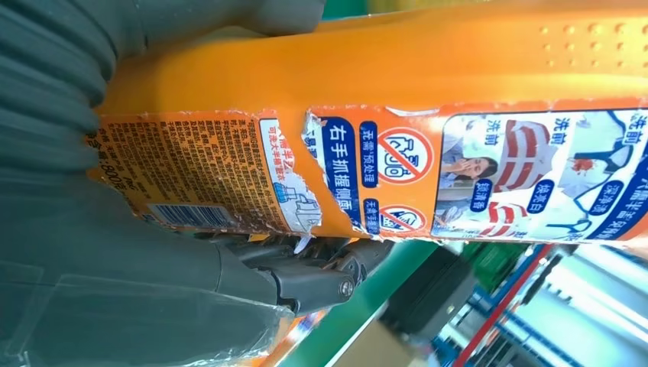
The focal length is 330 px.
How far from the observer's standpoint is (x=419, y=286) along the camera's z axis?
762 mm

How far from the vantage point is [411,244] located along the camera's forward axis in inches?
26.83
